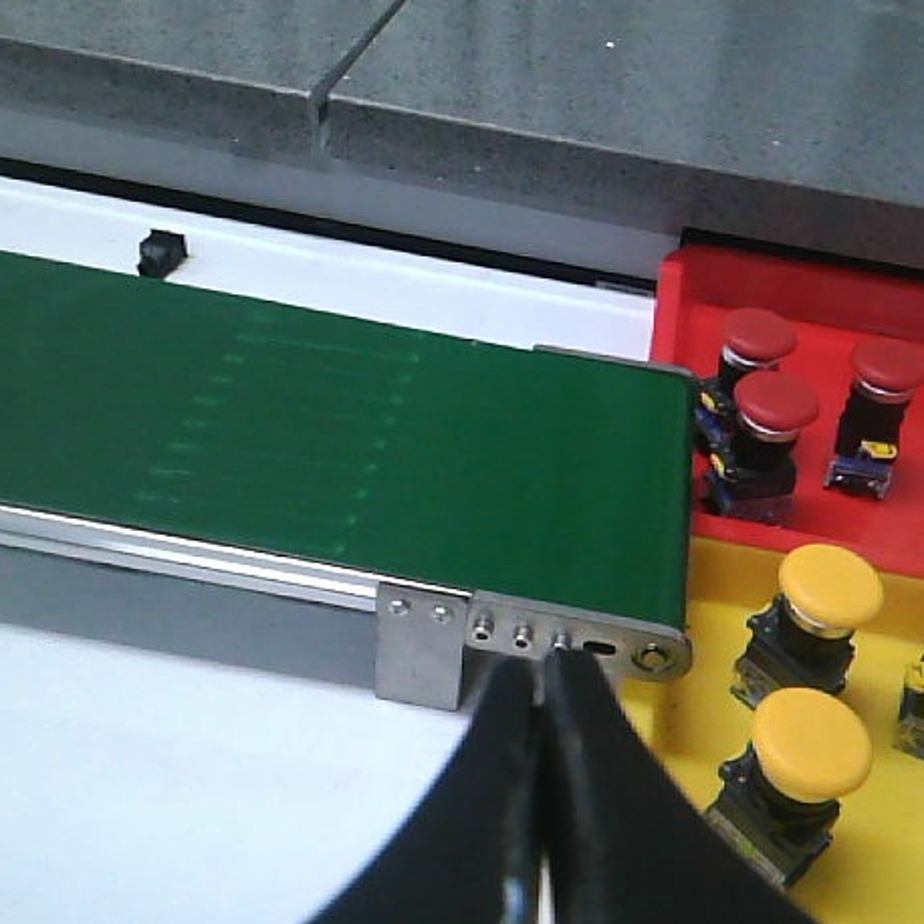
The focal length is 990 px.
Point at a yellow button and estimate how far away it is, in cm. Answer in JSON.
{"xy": [812, 741], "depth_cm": 30.9}
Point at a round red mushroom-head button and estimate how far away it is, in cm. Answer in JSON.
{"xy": [775, 402], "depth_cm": 43.7}
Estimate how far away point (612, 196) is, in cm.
58.6
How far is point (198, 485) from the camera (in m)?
0.37
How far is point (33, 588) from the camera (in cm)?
41.7
